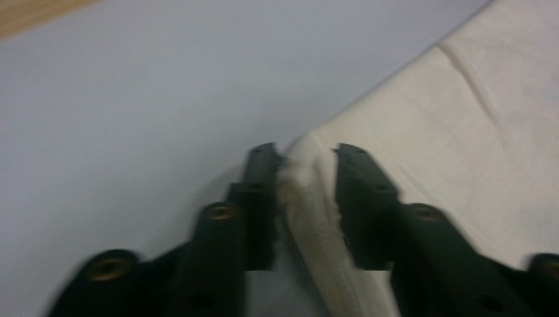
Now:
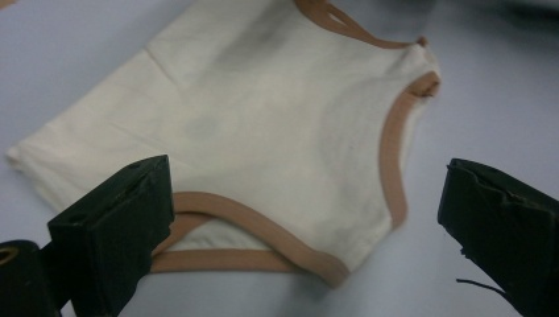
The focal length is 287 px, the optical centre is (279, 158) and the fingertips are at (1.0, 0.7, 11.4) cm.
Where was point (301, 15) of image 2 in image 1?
out of view
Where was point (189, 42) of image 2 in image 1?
[513, 58]
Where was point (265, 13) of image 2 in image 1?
out of view
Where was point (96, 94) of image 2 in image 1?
[375, 106]
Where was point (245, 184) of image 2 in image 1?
out of view
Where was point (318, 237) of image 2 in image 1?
out of view
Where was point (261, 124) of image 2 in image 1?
out of view
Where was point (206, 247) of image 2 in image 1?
out of view
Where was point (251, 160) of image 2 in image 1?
out of view
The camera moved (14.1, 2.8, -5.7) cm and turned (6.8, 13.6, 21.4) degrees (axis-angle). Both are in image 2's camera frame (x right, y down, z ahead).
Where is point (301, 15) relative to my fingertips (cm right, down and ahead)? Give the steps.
Match in image 1: out of view, so can't triangulate
Depth by eye ≈ 27.7 cm
Right of the camera = (x − centre x) × depth ÷ focal length = (301 − 279) × 27.7 ÷ 287 = 2.1 cm
Down from the camera = (y − centre y) × depth ÷ focal length = (15 − 158) × 27.7 ÷ 287 = -13.8 cm
From the fingertips = (right, down, depth) − fingertips = (2.1, -13.8, 27.7) − (1.0, 0.7, 11.4) = (1.1, -14.5, 16.3) cm
Between the fingers? no
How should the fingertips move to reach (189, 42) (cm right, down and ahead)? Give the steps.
Match in image 1: (513, 58)
Lens distortion: small
Without the rotation = (513, 58) rotated by (-6.8, -13.6, -21.4) degrees = (375, 51)
Parallax in x = 375 − 189 = 186 px
Pixels from centre = 375 − 279 = 96 px
Depth = (focal length × move right − pixels from centre × move ahead) ÷ parallax = (287 × 14.1 − 96 × (-5.7)) ÷ 186 = (4046.7 − (-547.2)) ÷ 186 = 4593.9 ÷ 186 = 24.7 cm
Right of the camera = (x − centre x) × depth ÷ focal length = (189 − 279) × 24.7 ÷ 287 = -7.7 cm
Down from the camera = (y − centre y) × depth ÷ focal length = (42 − 158) × 24.7 ÷ 287 = -10.0 cm
From the fingertips = (right, down, depth) − fingertips = (-7.7, -10.0, 24.7) − (1.0, 0.7, 11.4) = (-8.7, -10.7, 13.3) cm
Between the fingers? no
